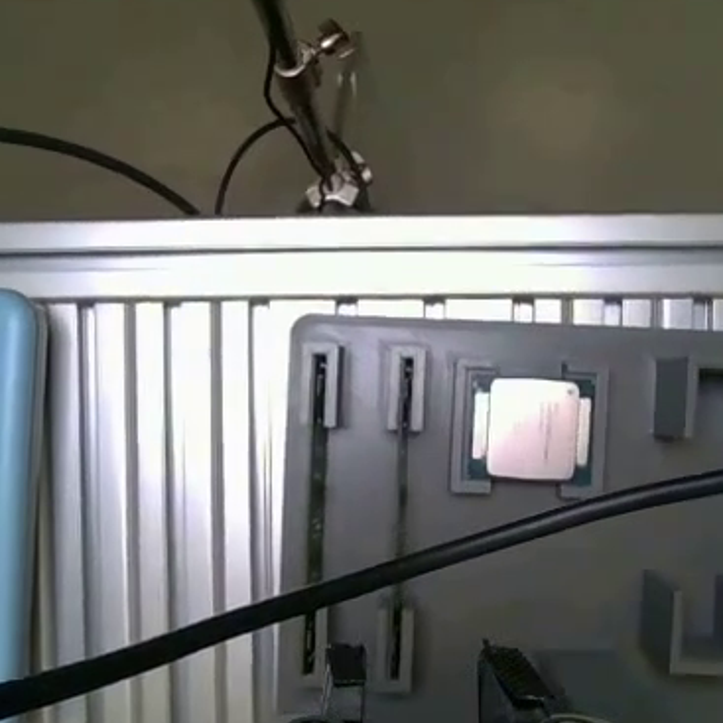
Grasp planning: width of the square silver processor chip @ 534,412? Around 3.9 cm, I'd say.
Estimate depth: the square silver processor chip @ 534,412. Depth: 32.7 cm.
